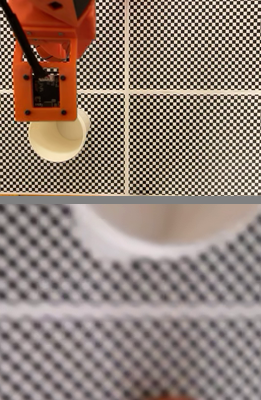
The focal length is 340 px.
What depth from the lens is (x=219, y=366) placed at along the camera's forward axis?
24.4cm

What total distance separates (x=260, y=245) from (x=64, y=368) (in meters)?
0.159

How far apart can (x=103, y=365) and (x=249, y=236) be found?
13.3cm

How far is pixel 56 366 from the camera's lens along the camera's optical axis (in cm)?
21.8

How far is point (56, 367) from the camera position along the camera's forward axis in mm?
218

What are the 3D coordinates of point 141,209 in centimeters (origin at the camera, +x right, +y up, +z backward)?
(0.5, 4.5, -17.2)

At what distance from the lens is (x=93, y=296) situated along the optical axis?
221 mm

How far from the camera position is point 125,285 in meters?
0.227

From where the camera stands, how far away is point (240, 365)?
24.7 centimetres

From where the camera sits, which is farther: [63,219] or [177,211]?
[63,219]

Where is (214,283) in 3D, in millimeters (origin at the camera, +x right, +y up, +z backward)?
(57, 12, -242)

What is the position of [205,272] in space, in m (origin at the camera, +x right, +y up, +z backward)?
(0.050, 0.020, -0.240)

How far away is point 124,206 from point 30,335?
10.0cm

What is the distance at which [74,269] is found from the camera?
218 millimetres

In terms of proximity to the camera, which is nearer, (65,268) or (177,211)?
(177,211)

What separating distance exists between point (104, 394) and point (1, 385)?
0.068m

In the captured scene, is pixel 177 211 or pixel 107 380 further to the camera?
pixel 107 380

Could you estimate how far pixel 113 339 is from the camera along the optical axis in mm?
225

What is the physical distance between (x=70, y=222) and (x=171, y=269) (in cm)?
7.4

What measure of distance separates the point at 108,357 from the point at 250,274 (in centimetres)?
11.4

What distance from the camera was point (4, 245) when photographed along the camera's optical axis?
210mm
